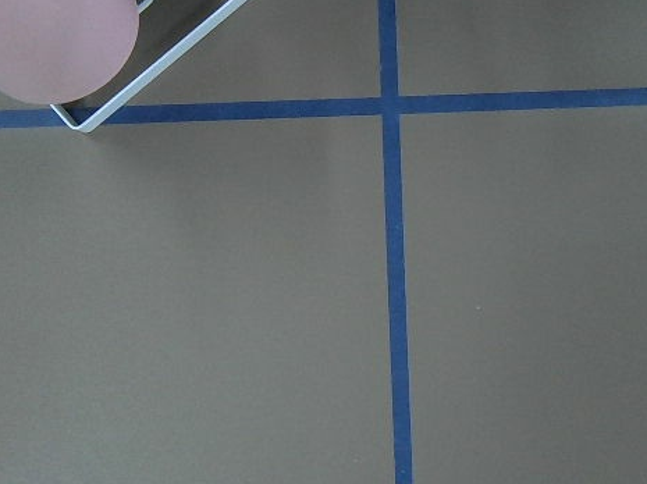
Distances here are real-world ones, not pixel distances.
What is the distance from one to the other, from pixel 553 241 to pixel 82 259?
26.5cm

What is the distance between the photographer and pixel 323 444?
369 mm

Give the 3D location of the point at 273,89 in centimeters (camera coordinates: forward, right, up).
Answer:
(36.3, -2.8, 8.6)

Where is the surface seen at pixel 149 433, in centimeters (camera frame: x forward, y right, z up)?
(37.2, -9.8, -10.8)

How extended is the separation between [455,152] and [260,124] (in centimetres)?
11.1

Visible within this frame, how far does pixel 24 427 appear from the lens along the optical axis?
14.75 inches

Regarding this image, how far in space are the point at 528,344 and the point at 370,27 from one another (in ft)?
0.656

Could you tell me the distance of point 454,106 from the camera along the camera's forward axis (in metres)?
0.359

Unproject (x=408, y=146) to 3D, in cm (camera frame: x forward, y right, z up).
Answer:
(36.1, 4.8, 5.4)

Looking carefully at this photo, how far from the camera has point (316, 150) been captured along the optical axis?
1.191ft

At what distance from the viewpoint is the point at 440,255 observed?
363 millimetres

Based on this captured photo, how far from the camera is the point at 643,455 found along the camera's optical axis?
363mm

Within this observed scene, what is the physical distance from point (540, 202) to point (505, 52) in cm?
8.7

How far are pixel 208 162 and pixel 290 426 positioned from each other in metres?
0.156

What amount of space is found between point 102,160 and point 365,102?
151mm

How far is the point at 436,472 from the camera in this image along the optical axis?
1.207 feet

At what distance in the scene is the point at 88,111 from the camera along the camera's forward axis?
36.5 cm

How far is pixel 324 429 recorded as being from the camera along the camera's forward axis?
14.52 inches
